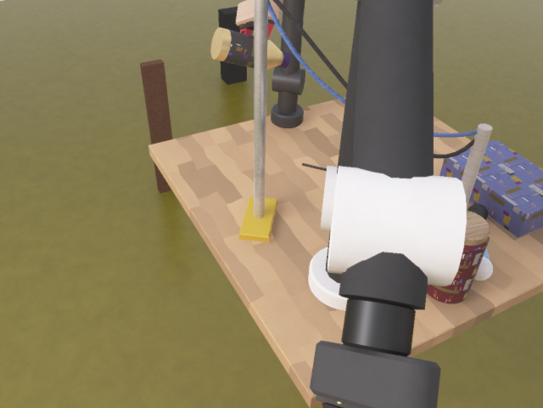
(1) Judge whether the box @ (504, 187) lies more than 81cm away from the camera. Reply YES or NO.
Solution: YES.
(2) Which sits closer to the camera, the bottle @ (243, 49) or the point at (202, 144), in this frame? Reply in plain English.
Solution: Between the bottle @ (243, 49) and the point at (202, 144), the one more in the foreground is the bottle @ (243, 49).
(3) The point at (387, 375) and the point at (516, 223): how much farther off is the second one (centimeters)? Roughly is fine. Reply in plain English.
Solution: Behind the point at (387, 375), at a greater camera distance, sits the point at (516, 223), by 59cm.
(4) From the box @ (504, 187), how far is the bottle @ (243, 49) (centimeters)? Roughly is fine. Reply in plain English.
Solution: The distance from the box @ (504, 187) to the bottle @ (243, 49) is 58cm.
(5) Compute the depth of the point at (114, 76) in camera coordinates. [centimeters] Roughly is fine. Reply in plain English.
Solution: Looking through the camera, the point at (114, 76) is about 333cm away.
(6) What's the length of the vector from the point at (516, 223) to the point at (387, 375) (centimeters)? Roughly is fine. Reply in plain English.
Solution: The 3D distance between the point at (516, 223) and the point at (387, 375) comes to 71cm.
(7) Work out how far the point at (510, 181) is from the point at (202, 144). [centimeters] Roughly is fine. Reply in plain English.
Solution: The distance separating the point at (510, 181) and the point at (202, 144) is roughly 68cm.
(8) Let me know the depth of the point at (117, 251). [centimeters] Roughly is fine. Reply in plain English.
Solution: The estimated depth of the point at (117, 251) from the camera is 209cm.
